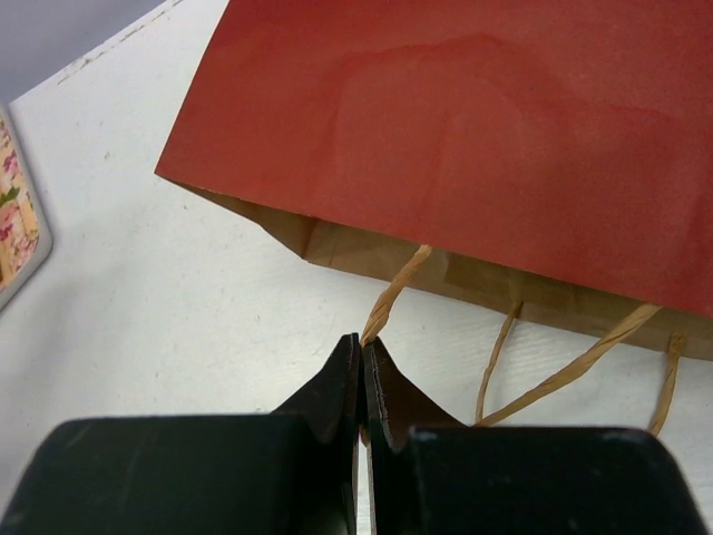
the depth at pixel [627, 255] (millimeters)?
131 millimeters
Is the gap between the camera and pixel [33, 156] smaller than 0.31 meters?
no
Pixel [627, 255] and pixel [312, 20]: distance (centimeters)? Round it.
15 centimeters
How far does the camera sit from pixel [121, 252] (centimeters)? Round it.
39 centimeters
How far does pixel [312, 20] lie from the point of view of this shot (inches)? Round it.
7 inches
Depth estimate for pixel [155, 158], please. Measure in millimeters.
403 millimeters
